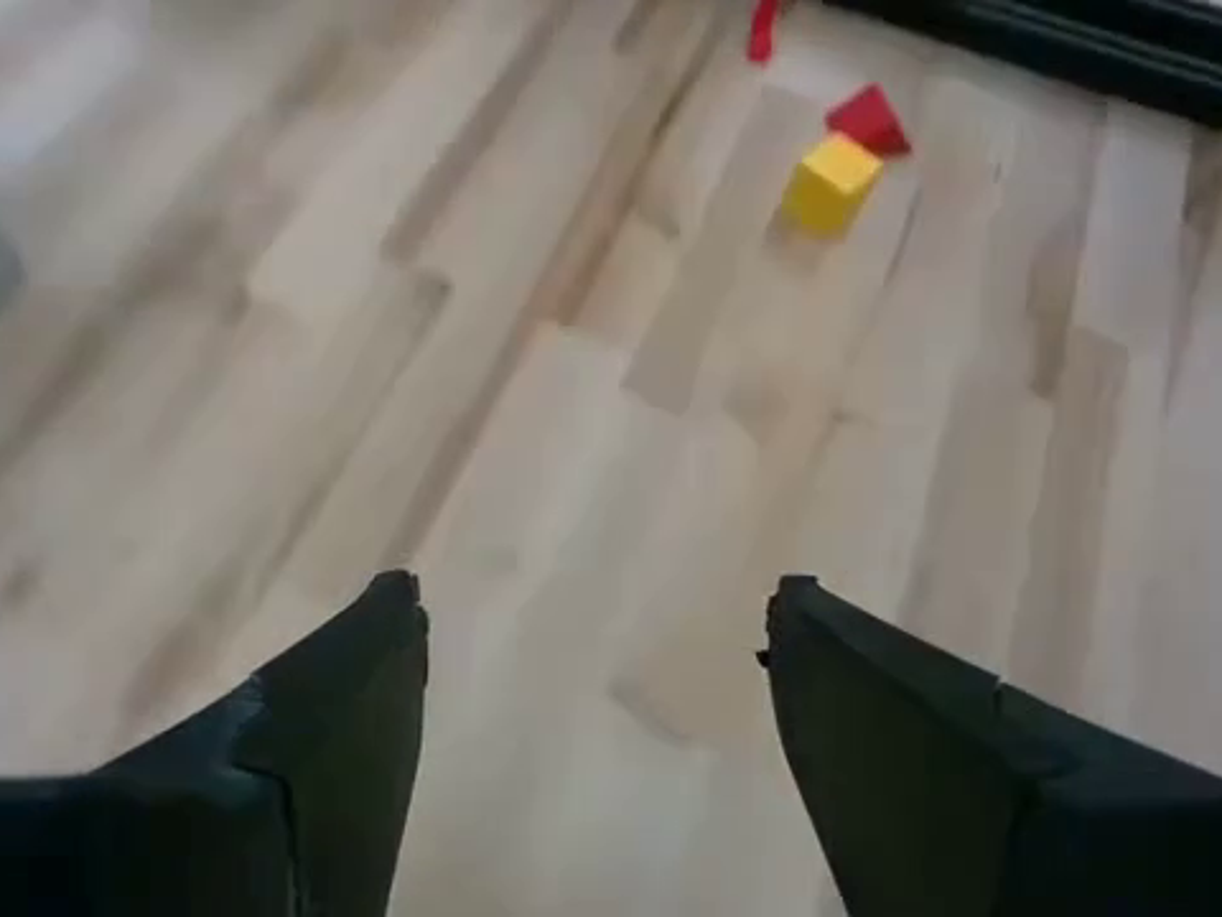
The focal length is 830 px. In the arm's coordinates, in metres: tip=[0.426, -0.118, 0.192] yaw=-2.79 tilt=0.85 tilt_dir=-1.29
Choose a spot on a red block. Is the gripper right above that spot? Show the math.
Red block: at (864, 118)
Going straight down, the gripper lands at: (509, 797)
Gap right in the picture ≈ 0.176 m
Gap up in the picture ≈ 0.322 m
Picture right, in the arm's axes = (cos(yaw), sin(yaw)) = (cos(-2.79), sin(-2.79)) = (-0.939, -0.344)
Picture up, in the arm's axes = (-sin(yaw), cos(yaw)) = (0.344, -0.939)
Move = gap right × picture right + gap up × picture up = 0.176 × (-0.939, -0.344) + 0.322 × (0.344, -0.939) = (-0.054, -0.363) m
Target = tip + move = (0.426, -0.118) + (-0.054, -0.363) = (0.372, -0.481) m
Distance to move = √((-0.054)² + (-0.363)²) = 0.367 m
Lined up (within 0.02 m)? 0.367 ≥ 0.02, so no
